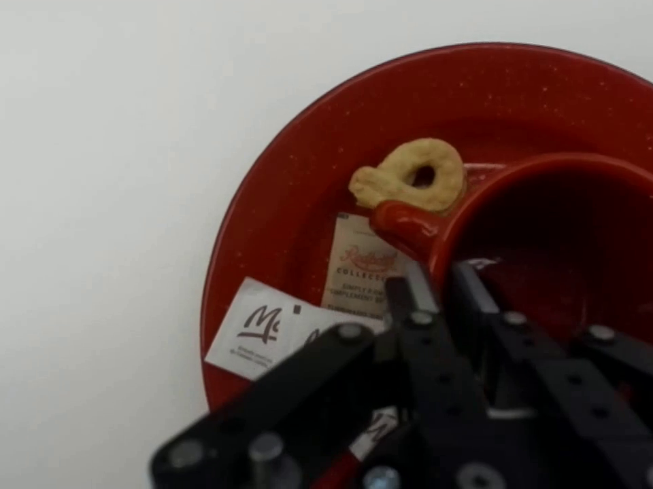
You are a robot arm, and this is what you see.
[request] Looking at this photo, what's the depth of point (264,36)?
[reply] Looks like 26.6 centimeters.
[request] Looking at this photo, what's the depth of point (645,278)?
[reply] Looks like 19.1 centimeters.
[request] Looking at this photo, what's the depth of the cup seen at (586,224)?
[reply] Looks like 20.6 centimeters.
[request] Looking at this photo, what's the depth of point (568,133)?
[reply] Looks like 22.4 centimeters.
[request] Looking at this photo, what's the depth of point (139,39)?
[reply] Looks like 27.4 centimeters.
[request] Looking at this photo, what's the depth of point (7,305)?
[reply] Looks like 26.4 centimeters.
